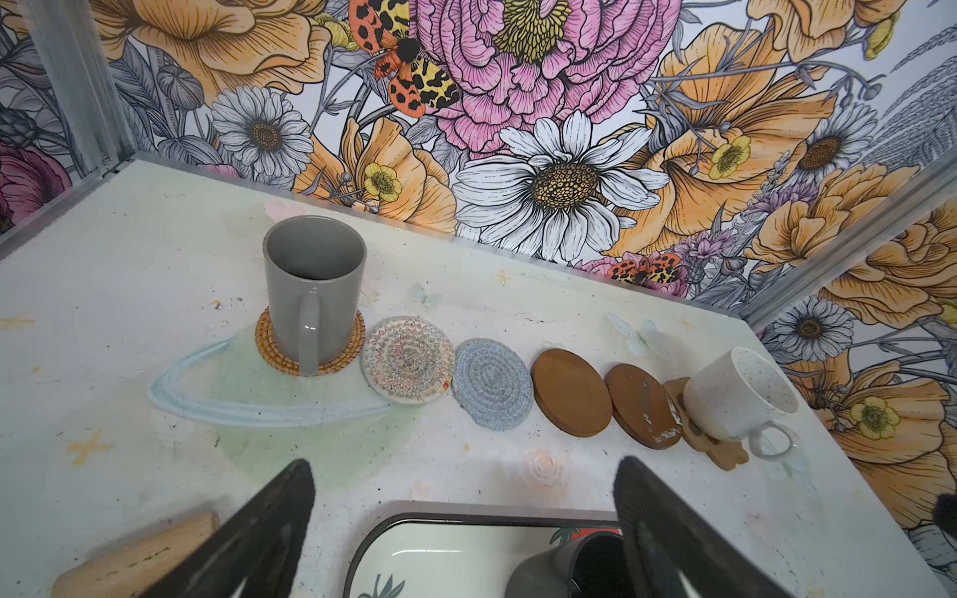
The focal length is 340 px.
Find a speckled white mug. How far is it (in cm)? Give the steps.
Location: (739, 393)
Edges: (720, 439), (778, 369)
Size in pixels = √((778 - 720)² + (439 - 369)²) = 91 px
True size ≈ 11.8 cm
Depth = focal length · true size / size in pixels = 340 · 11.8 / 91 = 44.1 cm
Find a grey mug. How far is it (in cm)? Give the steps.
Location: (314, 250)
Edges: (311, 215), (326, 361)
Size in pixels = √((326 - 311)² + (361 - 215)²) = 147 px
True size ≈ 13.1 cm
Depth = focal length · true size / size in pixels = 340 · 13.1 / 147 = 30.3 cm
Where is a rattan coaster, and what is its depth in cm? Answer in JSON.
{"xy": [277, 360], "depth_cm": 33.0}
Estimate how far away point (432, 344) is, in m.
0.40
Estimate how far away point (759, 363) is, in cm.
45.2
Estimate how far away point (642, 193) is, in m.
0.56
